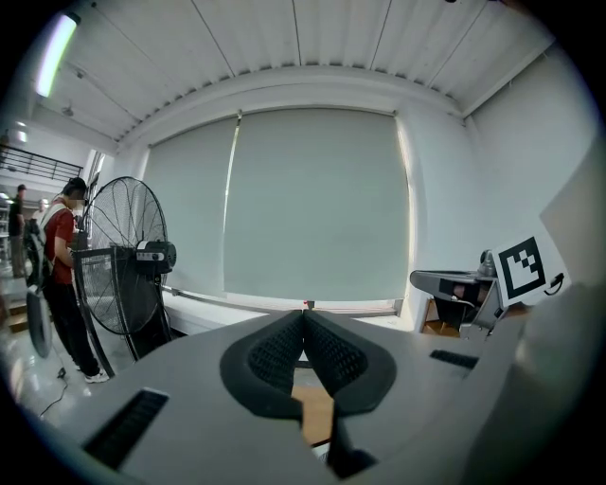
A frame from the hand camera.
### How far away does the point at column 238, row 200 sit from the point where this was shot?
A: 4.7 ft
B: 2.8 ft
C: 8.0 ft
D: 13.6 ft
A: 4.7 ft

### What's the camera depth reading for the point at column 422, row 180?
A: 3.7 ft
B: 2.2 ft
C: 1.3 ft
D: 0.8 ft
A: 3.7 ft

### Let me check the distance from the pale blind at column 312, row 203 to the point at column 371, row 142.
A: 15.2 ft
B: 3.2 ft
C: 7.0 ft
B: 3.2 ft

### how far between the point at column 422, row 180 and the point at column 238, row 200
A: 4.0 ft
B: 6.3 ft
C: 15.1 ft
D: 9.7 ft
B: 6.3 ft

### How far is the pale blind at column 312, row 203 from where the picture was taken?
A: 4.5 ft
B: 2.1 ft
C: 9.6 ft
A: 4.5 ft

### Estimate the distance from the camera to the point at column 342, row 272.
A: 4.4 ft
B: 7.3 ft
A: 4.4 ft

### In the actual world, the point at column 313, row 275 is how far from the point at column 348, row 297?
A: 0.9 ft
B: 0.6 ft
C: 0.4 ft
D: 1.4 ft
D: 1.4 ft

### What distance separates the point at column 348, row 297 from the camera?
A: 4.4 ft
B: 6.8 ft
A: 4.4 ft

